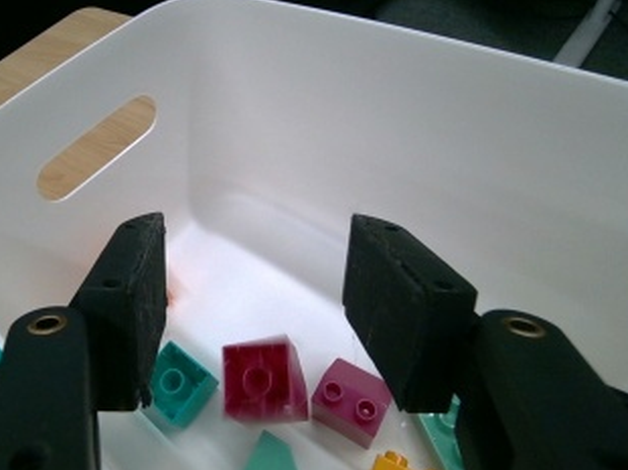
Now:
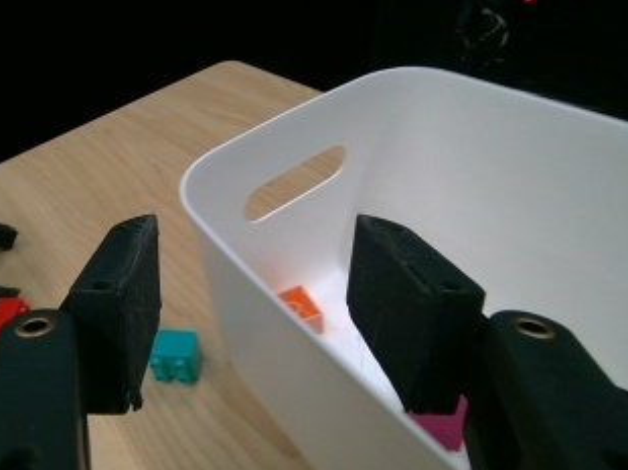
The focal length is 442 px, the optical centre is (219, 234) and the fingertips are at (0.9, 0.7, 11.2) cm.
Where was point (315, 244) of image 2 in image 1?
[154, 205]
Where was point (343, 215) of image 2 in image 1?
[180, 169]
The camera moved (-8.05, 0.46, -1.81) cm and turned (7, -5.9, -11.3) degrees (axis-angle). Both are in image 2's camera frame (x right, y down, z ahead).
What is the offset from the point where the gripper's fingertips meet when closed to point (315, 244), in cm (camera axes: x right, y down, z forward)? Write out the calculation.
In image 1: (154, 205)
Lens distortion: small
Corrected for the turn = (154, 205) rotated by (-7, 5.9, 11.3) degrees = (201, 251)
Shift in x = 201 - 315 = -114 px
Pixels from centre = 201 - 219 = -18 px
Depth = (focal length * move right - pixels from centre * move ahead) / shift = (442 * (-8.05) - (-18) * (-1.81)) / (-114) = (-3558.1 - 32.58) / (-114) = -3590.68 / (-114) = 31.5 cm
Right of the camera = (x - centre x) * depth / focal length = (315 - 219) * 31.5 / 442 = 6.8 cm
Down from the camera = (y - centre y) * depth / focal length = (244 - 234) * 31.5 / 442 = 0.7 cm
Offset = (right, down, depth) - fingertips = (6.8, 0.7, 31.5) - (0.9, 0.7, 11.2) = (5.9, 0.0, 20.3) cm
Between the fingers? no
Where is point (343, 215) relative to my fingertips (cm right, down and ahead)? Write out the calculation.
In image 1: (180, 169)
Lens distortion: small
Corrected for the turn = (180, 169) rotated by (-7, 5.9, 11.3) degrees = (234, 221)
Shift in x = 234 - 343 = -109 px
Pixels from centre = 234 - 219 = 15 px
Depth = (focal length * move right - pixels from centre * move ahead) / shift = (442 * (-8.05) - 15 * (-1.81)) / (-109) = (-3558.1 - (-27.15)) / (-109) = -3530.95 / (-109) = 32.4 cm
Right of the camera = (x - centre x) * depth / focal length = (343 - 219) * 32.4 / 442 = 9.1 cm
Down from the camera = (y - centre y) * depth / focal length = (215 - 234) * 32.4 / 442 = -1.4 cm
Offset = (right, down, depth) - fingertips = (9.1, -1.4, 32.4) - (0.9, 0.7, 11.2) = (8.2, -2.1, 21.2) cm
Between the fingers? no
